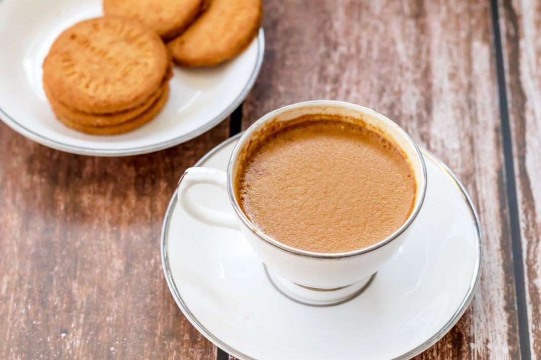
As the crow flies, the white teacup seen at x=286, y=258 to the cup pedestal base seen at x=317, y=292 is 0.040 m.
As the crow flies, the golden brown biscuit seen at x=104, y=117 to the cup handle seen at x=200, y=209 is 0.105 m.
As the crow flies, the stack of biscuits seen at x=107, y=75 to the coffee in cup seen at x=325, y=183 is 0.149 m.
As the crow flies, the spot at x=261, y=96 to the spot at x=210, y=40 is 0.043 m.
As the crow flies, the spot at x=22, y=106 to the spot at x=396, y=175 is 0.209 m.
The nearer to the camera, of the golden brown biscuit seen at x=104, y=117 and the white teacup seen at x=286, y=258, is the white teacup.
